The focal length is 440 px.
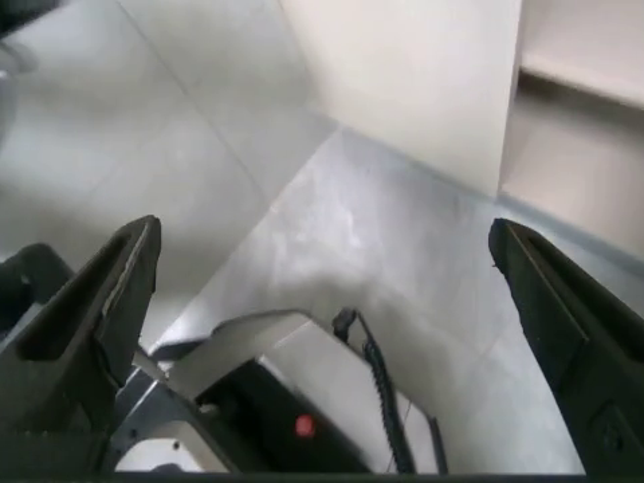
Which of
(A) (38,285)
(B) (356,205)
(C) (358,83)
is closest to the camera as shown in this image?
(A) (38,285)

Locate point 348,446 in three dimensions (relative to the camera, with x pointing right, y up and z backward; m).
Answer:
(0.034, -0.267, -0.575)

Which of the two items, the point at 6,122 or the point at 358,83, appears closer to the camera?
the point at 6,122

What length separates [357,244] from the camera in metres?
0.942

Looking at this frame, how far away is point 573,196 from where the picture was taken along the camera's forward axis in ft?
2.411

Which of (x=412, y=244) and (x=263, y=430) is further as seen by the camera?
(x=412, y=244)

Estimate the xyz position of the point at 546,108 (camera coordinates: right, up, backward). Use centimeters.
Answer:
(39.6, 23.6, -79.6)

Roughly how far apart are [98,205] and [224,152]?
247 millimetres

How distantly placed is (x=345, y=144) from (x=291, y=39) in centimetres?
30.3

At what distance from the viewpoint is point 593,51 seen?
494mm

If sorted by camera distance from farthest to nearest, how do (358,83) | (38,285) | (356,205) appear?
1. (356,205)
2. (358,83)
3. (38,285)

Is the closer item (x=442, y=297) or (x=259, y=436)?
(x=259, y=436)

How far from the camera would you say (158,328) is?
971mm

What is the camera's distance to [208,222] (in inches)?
35.17

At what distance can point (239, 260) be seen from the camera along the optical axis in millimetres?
1028

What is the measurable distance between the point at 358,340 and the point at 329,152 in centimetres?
49.7

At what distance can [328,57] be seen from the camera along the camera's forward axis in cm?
73.0

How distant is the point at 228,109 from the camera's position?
773 millimetres

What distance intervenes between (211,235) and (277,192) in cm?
18.1

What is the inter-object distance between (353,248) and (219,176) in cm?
31.7

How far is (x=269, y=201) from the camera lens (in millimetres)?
997

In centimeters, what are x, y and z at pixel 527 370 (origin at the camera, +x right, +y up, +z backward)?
(34.8, -22.0, -76.4)

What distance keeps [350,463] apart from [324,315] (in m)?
0.380
